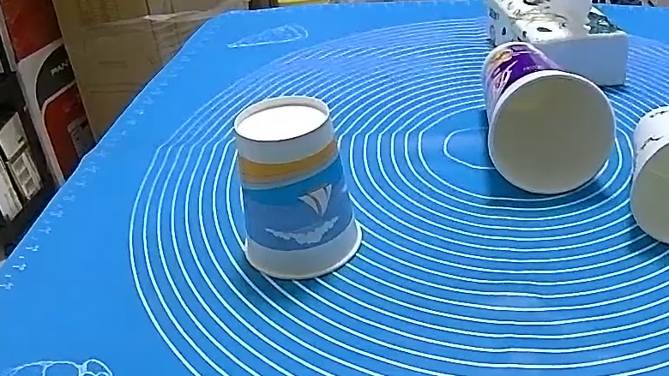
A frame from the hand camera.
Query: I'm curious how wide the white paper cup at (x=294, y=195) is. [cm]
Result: 5.7 centimeters
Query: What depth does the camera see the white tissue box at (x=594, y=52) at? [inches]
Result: 19.4 inches
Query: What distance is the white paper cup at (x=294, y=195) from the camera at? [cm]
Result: 33.1 centimeters
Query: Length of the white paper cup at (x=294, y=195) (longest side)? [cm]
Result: 10.1 centimeters
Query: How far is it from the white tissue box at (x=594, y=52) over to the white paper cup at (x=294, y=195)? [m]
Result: 0.307 meters
